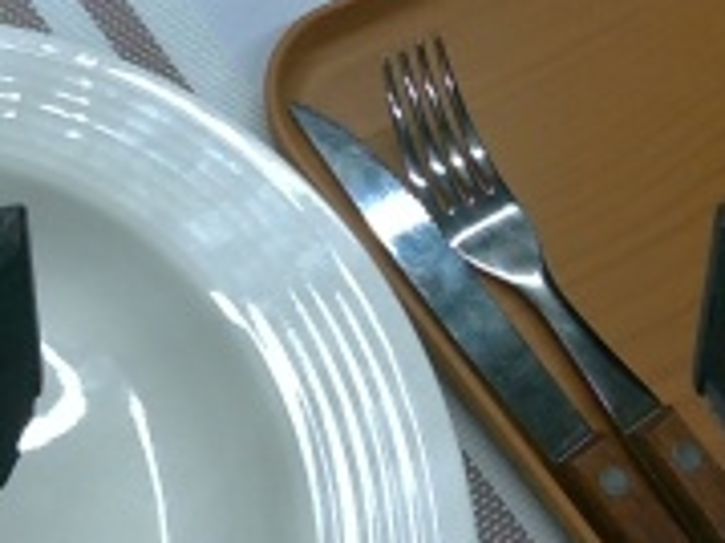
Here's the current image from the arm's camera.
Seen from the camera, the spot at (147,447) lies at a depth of 179 mm.
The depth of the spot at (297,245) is 179 mm.
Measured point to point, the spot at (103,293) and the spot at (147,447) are 33 mm apart.
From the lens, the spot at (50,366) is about 182 mm away.
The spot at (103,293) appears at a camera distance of 183 mm.
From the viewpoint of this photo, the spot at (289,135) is 220 mm away.
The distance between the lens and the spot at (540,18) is 263 mm.
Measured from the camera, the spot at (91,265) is 183 mm away.
